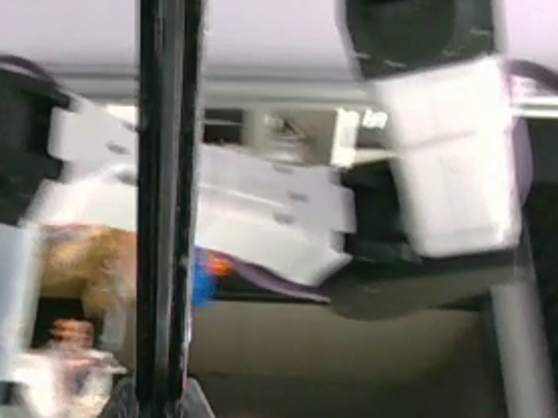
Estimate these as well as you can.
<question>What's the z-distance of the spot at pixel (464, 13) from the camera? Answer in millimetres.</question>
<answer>Maybe 313 millimetres.</answer>
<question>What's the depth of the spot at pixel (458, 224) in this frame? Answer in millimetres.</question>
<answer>Roughly 470 millimetres from the viewpoint.</answer>
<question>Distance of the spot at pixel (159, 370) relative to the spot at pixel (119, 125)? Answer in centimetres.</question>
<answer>I'd say 36.7 centimetres.</answer>
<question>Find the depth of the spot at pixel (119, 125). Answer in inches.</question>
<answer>The spot at pixel (119, 125) sits about 18.6 inches away.</answer>
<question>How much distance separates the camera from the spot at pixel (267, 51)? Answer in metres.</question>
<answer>The camera is 0.826 metres from the spot at pixel (267, 51).</answer>
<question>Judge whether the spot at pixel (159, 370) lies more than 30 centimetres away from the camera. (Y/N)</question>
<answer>N</answer>
